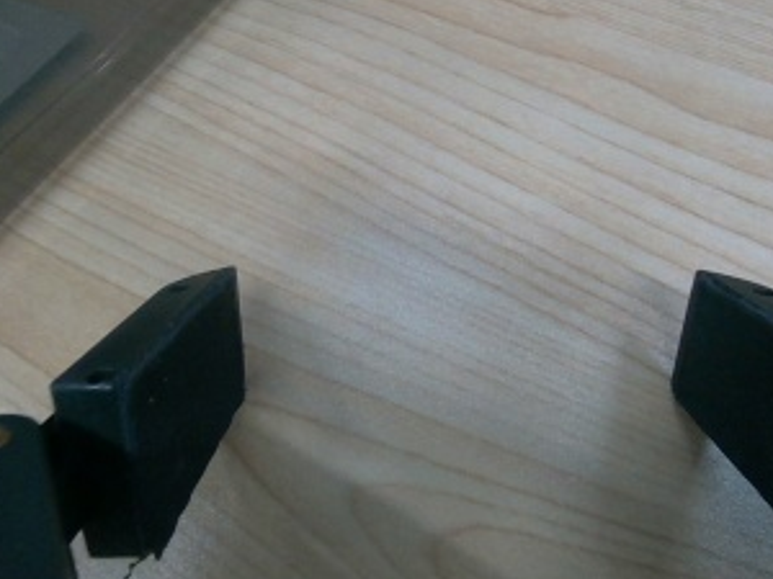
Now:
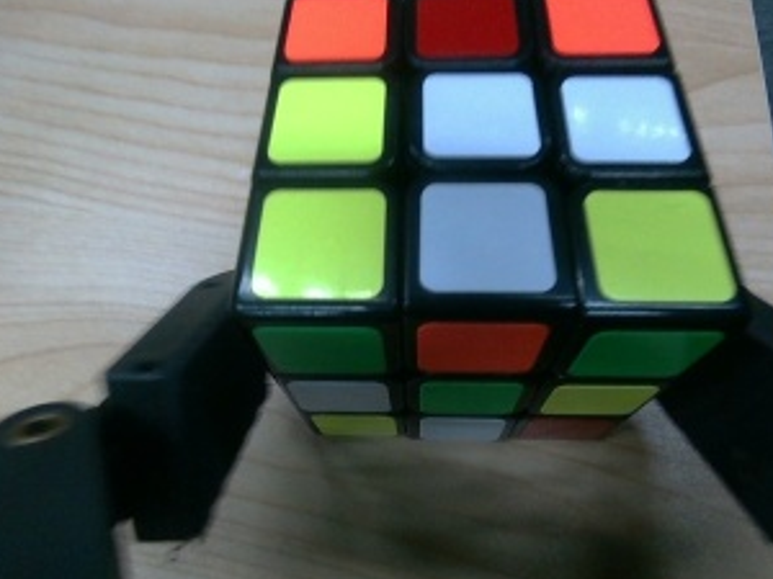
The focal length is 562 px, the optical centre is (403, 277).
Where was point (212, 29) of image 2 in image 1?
out of view
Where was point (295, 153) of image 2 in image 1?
out of view
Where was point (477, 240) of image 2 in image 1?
out of view
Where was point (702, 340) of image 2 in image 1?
on the gripper
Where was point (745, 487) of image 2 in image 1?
on the gripper
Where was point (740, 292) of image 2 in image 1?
on the gripper
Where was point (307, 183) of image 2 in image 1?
out of view
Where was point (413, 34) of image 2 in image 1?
moved
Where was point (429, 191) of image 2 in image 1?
out of view
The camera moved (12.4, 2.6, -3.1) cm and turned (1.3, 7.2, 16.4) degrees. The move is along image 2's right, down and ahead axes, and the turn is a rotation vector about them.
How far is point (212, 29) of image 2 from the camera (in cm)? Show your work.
Same point in image 1: out of view, so can't triangulate
Estimated depth ≈ 16.9 cm
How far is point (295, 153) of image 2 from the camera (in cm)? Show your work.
Same point in image 1: out of view, so can't triangulate
Estimated depth ≈ 6.4 cm
